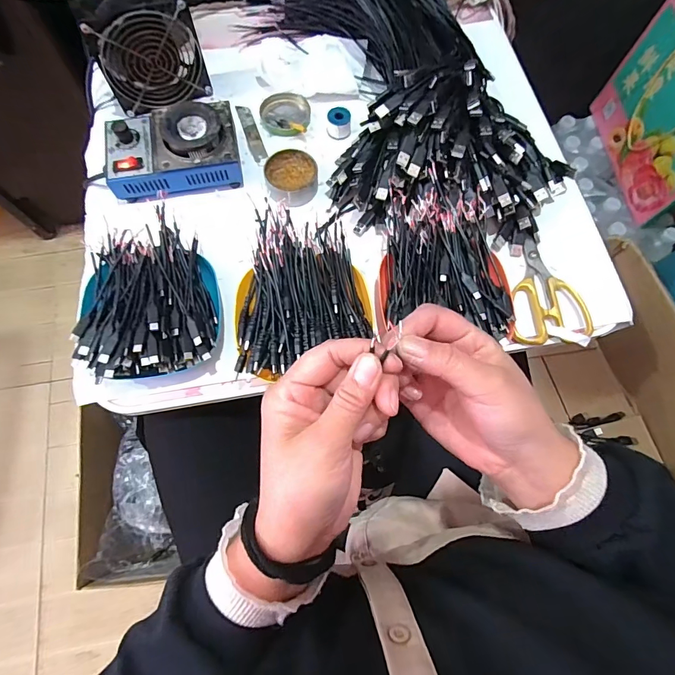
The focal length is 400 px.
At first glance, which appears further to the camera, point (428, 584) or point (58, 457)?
point (58, 457)

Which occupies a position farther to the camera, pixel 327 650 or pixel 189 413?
pixel 189 413

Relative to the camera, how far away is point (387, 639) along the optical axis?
0.738ft

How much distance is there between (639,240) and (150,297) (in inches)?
37.34

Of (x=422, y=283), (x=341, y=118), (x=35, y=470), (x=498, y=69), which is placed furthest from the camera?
(x=35, y=470)

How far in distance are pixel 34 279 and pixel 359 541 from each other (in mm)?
1161

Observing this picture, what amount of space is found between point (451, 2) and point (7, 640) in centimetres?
139.2

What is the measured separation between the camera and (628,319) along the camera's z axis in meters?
0.450

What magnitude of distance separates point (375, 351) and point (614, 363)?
758 mm

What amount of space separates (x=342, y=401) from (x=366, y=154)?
1.144 ft

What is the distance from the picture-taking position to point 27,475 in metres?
0.865

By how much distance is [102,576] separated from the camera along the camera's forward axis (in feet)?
2.046

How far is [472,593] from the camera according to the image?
25.4cm

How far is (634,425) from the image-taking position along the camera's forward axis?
73.0 cm

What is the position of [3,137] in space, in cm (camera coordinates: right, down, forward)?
(-65.3, -39.1, 78.2)

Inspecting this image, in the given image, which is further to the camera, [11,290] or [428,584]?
[11,290]

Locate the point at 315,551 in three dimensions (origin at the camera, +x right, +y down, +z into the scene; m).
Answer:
(-0.013, 0.123, 0.230)

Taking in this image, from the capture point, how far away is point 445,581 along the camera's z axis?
0.886 ft

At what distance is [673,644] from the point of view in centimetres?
19.1

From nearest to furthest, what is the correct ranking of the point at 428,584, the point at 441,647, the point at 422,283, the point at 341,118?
the point at 441,647 → the point at 428,584 → the point at 422,283 → the point at 341,118

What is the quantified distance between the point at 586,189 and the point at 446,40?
1.643 ft

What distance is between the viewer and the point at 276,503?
22.0 cm

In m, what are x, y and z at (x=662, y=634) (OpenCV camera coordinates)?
(0.160, 0.146, 0.197)
